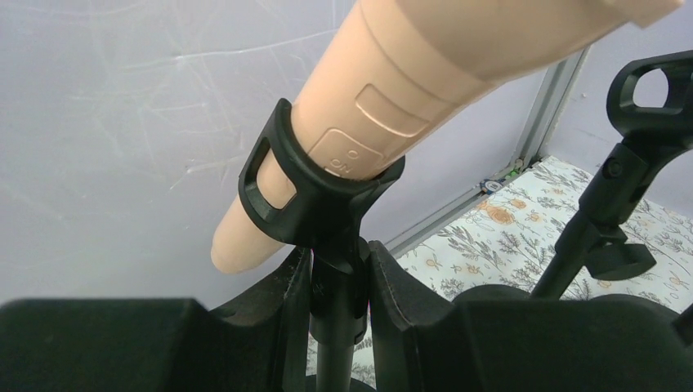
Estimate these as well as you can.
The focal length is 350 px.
Does the camera see the surface at 276,366 from a shorter distance than the surface at 318,176? Yes
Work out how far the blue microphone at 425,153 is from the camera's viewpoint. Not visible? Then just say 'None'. None
Can you tell me whether the surface at 539,57 or the surface at 178,213 is closer to the camera? The surface at 539,57
Less than 3cm between the lens and the pink microphone at 409,90? Not visible? Then just say 'None'. No
For this image, determine the depth of the stand at 323,216. Not visible? Then just say 'None'. 10.8cm
